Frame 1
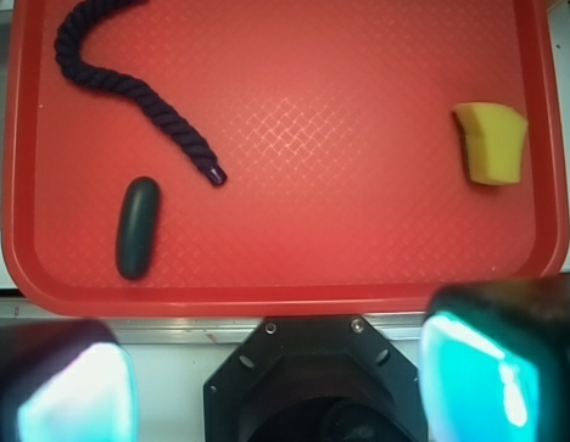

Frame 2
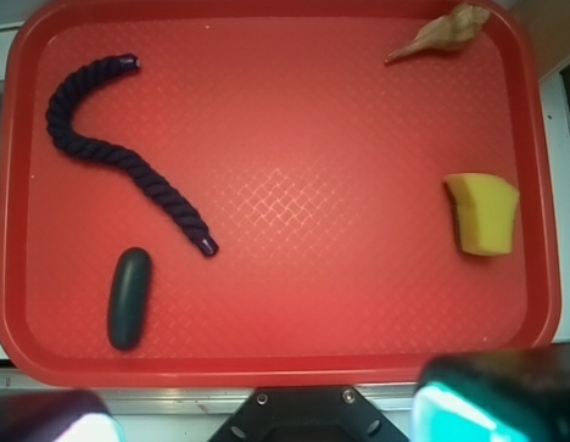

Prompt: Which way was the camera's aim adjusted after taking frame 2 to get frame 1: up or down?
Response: Down.

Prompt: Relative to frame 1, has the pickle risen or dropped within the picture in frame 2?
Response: Dropped.

